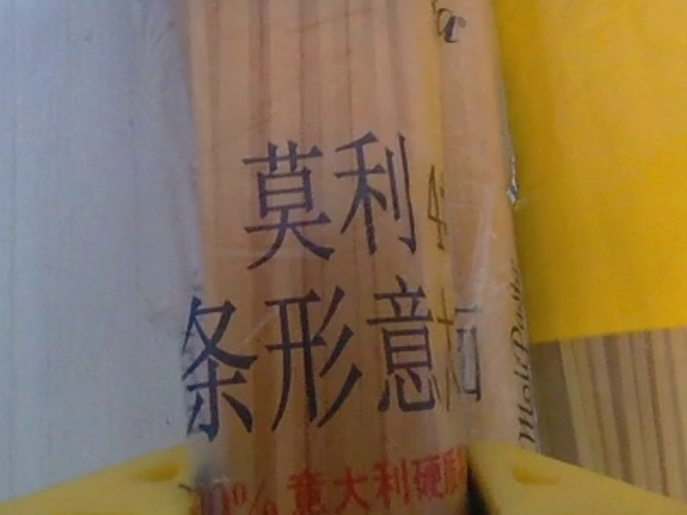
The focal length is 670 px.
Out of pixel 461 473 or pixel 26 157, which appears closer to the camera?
pixel 461 473

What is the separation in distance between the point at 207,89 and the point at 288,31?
0.47 inches

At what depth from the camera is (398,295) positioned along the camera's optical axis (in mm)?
77

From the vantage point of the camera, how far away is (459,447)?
0.079m

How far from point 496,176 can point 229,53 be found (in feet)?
0.142

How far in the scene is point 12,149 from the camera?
12.0 cm

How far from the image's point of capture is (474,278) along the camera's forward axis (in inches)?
3.66

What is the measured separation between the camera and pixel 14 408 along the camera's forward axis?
0.112m

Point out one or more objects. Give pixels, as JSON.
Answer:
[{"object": "glossy yellow pack", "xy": [679, 50]}]

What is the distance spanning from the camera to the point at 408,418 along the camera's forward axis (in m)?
0.075

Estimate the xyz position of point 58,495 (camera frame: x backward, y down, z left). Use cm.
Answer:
(-7.2, 2.5, 3.0)

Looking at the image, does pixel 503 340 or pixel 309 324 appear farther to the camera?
pixel 503 340

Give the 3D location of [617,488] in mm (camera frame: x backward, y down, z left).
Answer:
(-75, 25, -30)

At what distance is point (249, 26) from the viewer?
0.257ft

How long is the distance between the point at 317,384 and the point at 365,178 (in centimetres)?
2.4

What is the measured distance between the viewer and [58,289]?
0.117 meters

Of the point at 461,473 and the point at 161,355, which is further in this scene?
the point at 161,355
